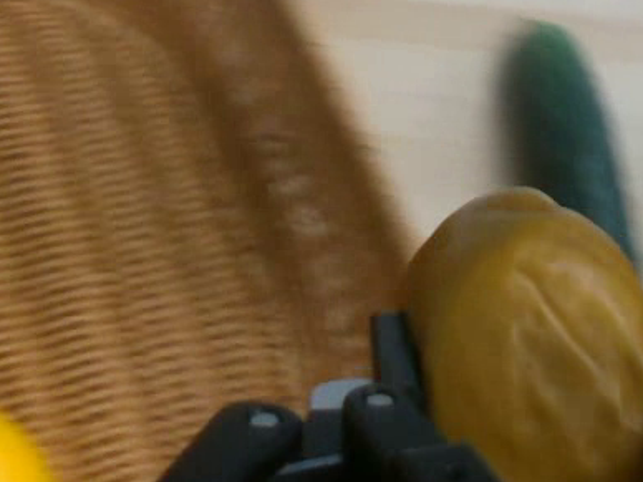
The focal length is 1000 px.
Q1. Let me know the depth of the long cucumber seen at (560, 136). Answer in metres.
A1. 0.412 meters

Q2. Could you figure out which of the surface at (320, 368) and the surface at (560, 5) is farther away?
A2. the surface at (560, 5)

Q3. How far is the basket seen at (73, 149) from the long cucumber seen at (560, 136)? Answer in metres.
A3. 0.202 meters

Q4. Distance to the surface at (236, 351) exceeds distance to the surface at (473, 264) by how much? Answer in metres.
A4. 0.231 meters

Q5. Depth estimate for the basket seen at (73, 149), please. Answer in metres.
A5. 0.417 meters

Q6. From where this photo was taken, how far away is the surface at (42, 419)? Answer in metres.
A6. 0.382 meters

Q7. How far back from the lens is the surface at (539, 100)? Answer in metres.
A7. 0.431 meters

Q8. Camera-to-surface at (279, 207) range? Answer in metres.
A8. 0.410 meters

